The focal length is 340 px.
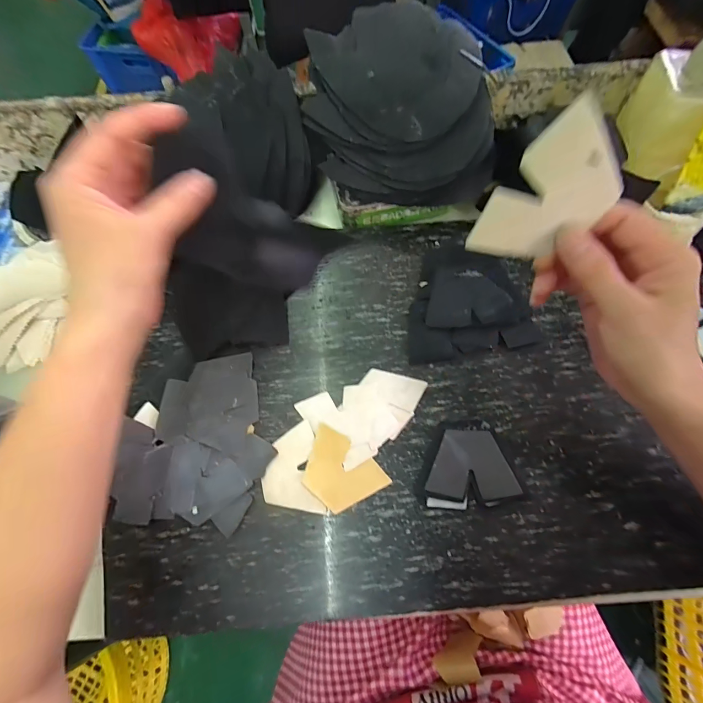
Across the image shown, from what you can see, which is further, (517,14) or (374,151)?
(517,14)

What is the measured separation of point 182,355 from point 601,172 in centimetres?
37.6

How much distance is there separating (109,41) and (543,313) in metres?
1.916

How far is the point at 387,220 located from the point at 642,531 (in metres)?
0.406

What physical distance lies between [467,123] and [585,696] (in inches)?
23.20

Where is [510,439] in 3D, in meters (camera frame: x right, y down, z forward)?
(0.152, 0.084, 0.322)

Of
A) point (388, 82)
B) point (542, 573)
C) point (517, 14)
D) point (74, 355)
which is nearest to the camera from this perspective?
point (74, 355)

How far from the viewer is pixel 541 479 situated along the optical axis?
30.9cm

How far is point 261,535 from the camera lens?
0.298 m

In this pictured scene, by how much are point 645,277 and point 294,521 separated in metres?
0.309

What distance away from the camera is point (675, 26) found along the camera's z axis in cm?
93.6

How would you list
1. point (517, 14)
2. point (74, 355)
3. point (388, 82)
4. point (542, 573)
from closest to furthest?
point (74, 355) → point (542, 573) → point (388, 82) → point (517, 14)

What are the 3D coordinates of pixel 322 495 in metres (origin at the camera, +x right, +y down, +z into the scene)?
(-0.027, 0.130, 0.304)

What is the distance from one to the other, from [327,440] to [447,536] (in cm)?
13.4

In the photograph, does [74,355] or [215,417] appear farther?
[215,417]

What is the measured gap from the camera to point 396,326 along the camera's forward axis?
0.368 metres

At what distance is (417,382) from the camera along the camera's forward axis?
0.340m

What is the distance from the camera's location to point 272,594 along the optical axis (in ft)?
0.924

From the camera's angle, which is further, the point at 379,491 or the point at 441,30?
the point at 441,30

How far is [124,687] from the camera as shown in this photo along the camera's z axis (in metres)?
0.651

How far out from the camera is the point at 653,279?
0.609 ft

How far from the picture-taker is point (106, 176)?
198 millimetres

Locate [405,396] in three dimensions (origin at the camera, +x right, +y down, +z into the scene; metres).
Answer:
(0.053, 0.045, 0.335)
